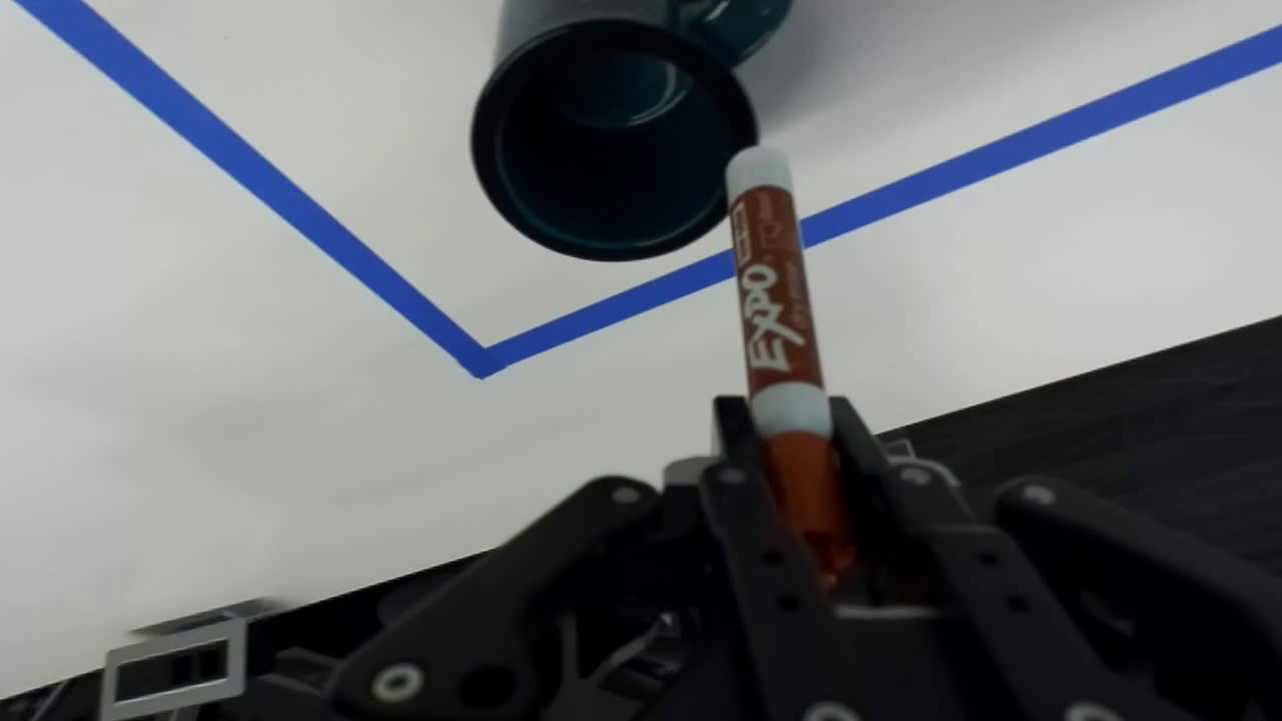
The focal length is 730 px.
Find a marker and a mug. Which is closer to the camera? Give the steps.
Marker: pixel (781, 348), depth ≈ 16.7 cm
Mug: pixel (616, 118), depth ≈ 34.3 cm
Depths: 16.7 < 34.3
Closer: marker
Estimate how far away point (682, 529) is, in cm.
12.1
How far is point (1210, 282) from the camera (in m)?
0.48
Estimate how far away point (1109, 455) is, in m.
1.88
